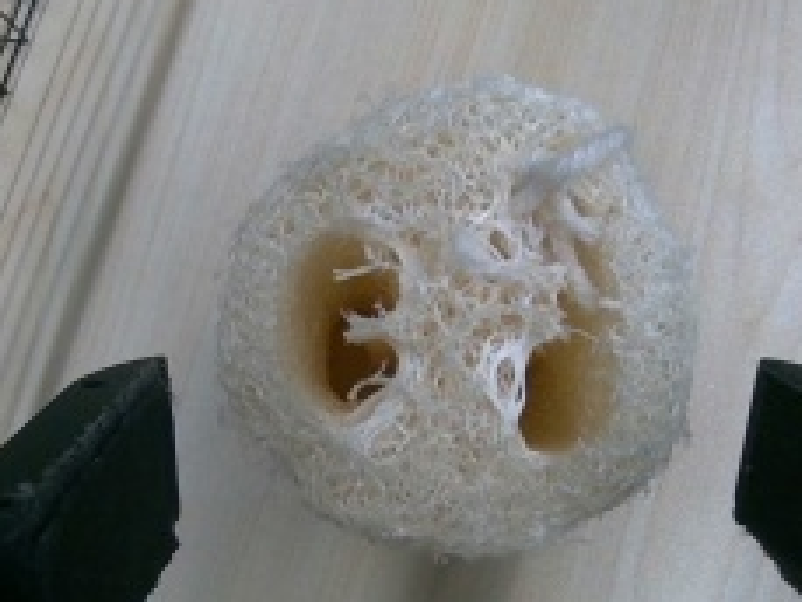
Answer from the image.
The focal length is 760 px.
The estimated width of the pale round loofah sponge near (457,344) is 2.2 in.
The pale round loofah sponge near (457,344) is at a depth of 3.8 in.
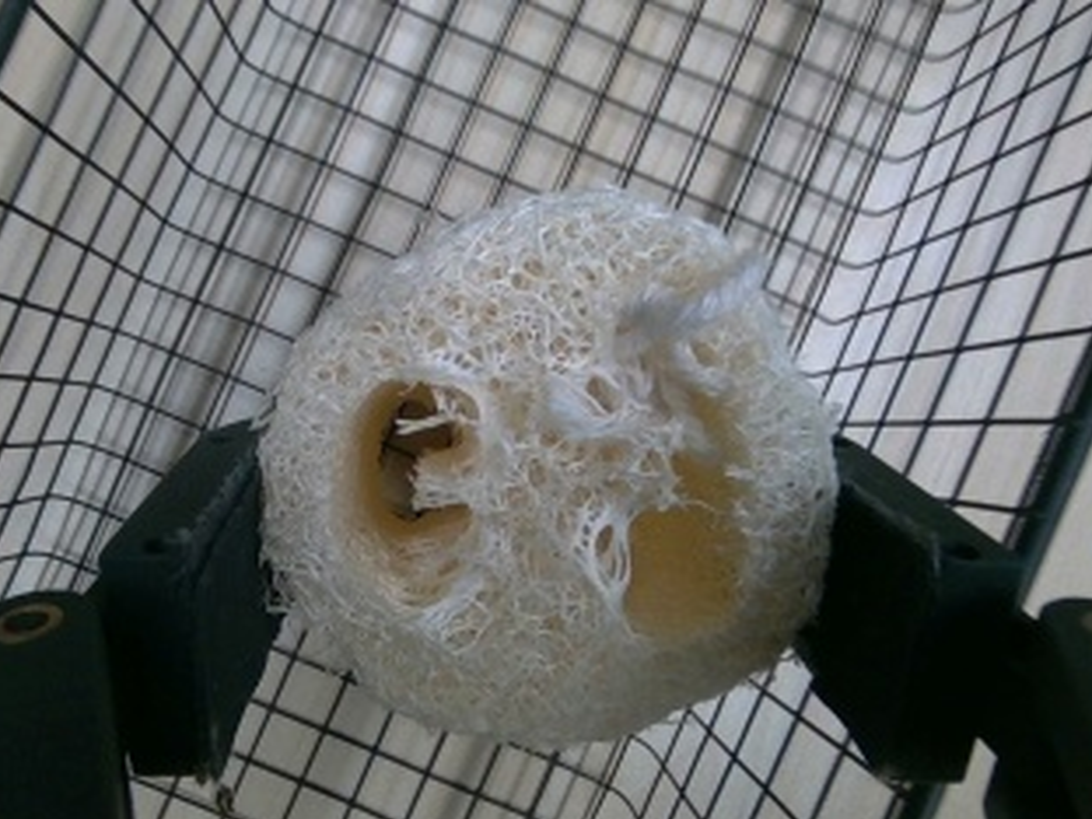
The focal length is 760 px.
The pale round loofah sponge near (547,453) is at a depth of 3.1 in.
